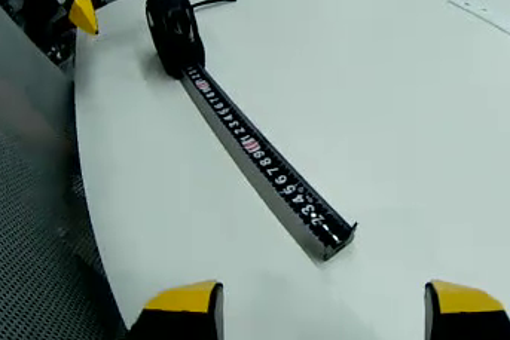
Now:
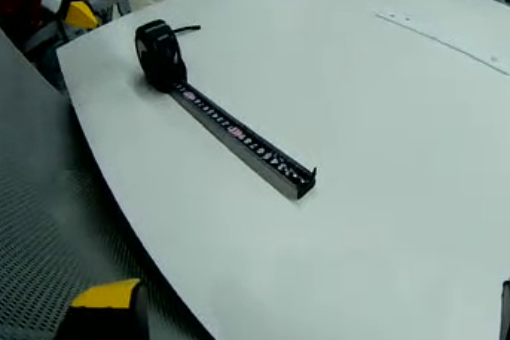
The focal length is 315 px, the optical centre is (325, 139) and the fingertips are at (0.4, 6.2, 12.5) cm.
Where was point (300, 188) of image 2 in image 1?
[329, 246]
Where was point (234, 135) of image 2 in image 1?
[247, 151]
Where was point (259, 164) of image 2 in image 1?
[276, 199]
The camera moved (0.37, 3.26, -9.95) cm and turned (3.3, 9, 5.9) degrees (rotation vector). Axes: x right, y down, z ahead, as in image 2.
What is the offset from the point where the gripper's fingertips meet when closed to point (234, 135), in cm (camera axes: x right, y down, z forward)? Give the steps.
Match in image 1: (247, 151)
Lens distortion: small
Corrected for the turn = (247, 151) rotated by (-3.3, -9, -5.9) degrees = (194, 181)
Disparity in y = 181 - 135 = 46 px
Pixels from centre = 181 - 139 = 42 px
Depth = (focal length * move down - pixels from centre * move ahead) / disparity = (315 * 3.26 - 42 * (-9.95)) / 46 = (1026.9 - (-417.9)) / 46 = 1444.8 / 46 = 31.4 cm
Right of the camera ≈ -9.4 cm
Down from the camera ≈ -0.3 cm
Offset = (right, down, depth) - fingertips = (-9.4, -0.3, 31.4) - (0.4, 6.2, 12.5) = (-9.8, -6.5, 18.9) cm
Between the fingers? no
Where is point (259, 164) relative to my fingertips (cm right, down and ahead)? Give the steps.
Match in image 1: (276, 199)
Lens distortion: small
Corrected for the turn = (276, 199) rotated by (-3.3, -9, -5.9) degrees = (230, 228)
Disparity in y = 228 - 164 = 64 px
Pixels from centre = 228 - 139 = 89 px
Depth = (focal length * move down - pixels from centre * move ahead) / disparity = (315 * 3.26 - 89 * (-9.95)) / 64 = (1026.9 - (-885.55)) / 64 = 1912.45 / 64 = 29.9 cm
Right of the camera = (x - centre x) * depth / focal length = (259 - 325) * 29.9 / 315 = -6.3 cm
Down from the camera = (y - centre y) * depth / focal length = (164 - 139) * 29.9 / 315 = 2.4 cm
Offset = (right, down, depth) - fingertips = (-6.3, 2.4, 29.9) - (0.4, 6.2, 12.5) = (-6.7, -3.8, 17.4) cm
Between the fingers? no
